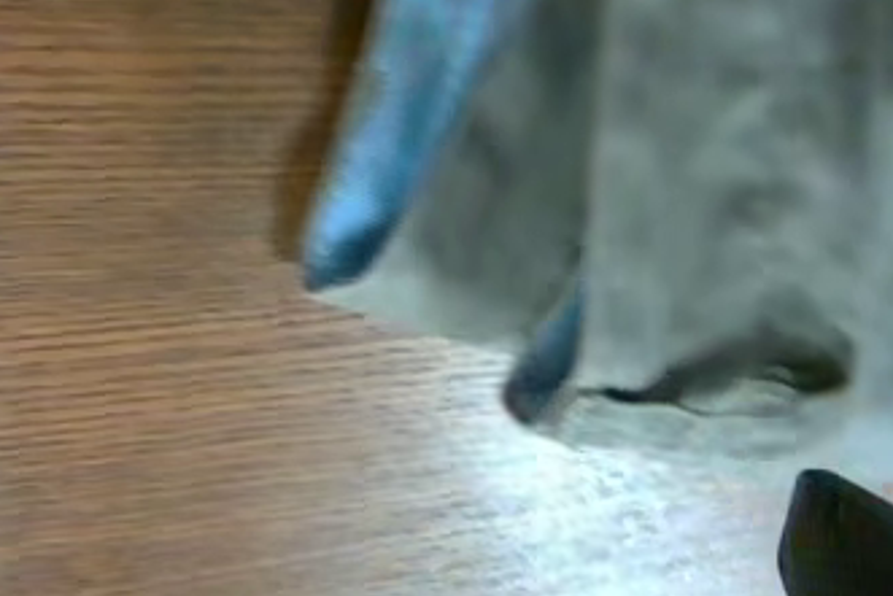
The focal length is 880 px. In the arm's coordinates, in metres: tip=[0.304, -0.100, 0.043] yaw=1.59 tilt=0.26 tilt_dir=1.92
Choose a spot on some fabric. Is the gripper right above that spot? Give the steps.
Fabric: at (716, 20)
Going straight down, the gripper lands at: (279, 296)
Offset right in the image ≈ 0.072 m
Offset up in the image ≈ 0.046 m
Image right, in the arm's axes = (cos(yaw), sin(yaw)) = (cos(1.59), sin(1.59)) = (-0.019, 1.000)
Image up, in the arm's axes = (-sin(yaw), cos(yaw)) = (-1.000, -0.019)
Move = offset right · image right + offset up · image up = 0.072 · (-0.019, 1.000) + 0.046 · (-1.000, -0.019) = (-0.047, 0.071) m
Target = tip + move = (0.304, -0.100) + (-0.047, 0.071) = (0.257, -0.029) m
Distance to move = √((-0.047)² + 0.071²) = 0.085 m
Lined up (within 0.02 m)? 0.085 ≥ 0.02, so no
